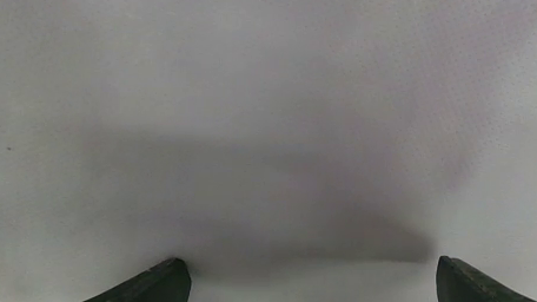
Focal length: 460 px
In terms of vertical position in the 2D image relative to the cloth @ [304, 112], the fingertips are further down.
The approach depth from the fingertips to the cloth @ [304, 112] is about 27 millimeters.
